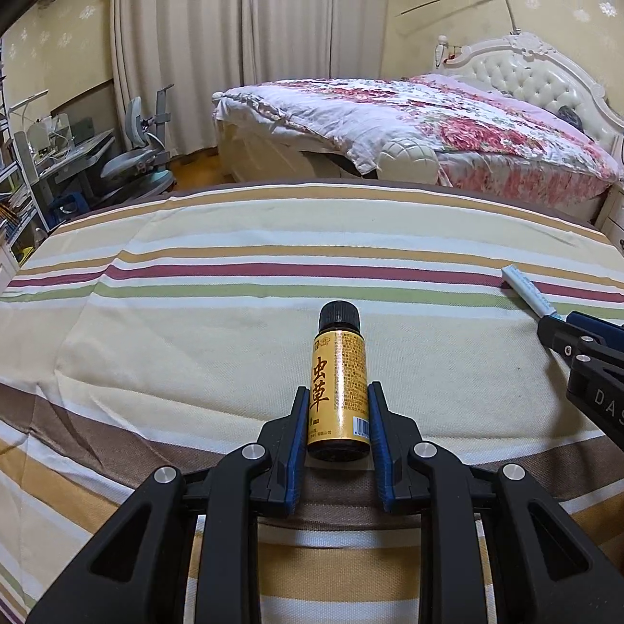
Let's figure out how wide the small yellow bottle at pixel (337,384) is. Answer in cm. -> 2.2 cm
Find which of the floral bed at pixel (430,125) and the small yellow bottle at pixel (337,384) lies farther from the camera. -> the floral bed
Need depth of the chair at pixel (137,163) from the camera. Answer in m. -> 1.333 m
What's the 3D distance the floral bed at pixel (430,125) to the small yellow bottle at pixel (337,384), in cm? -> 53.3 cm
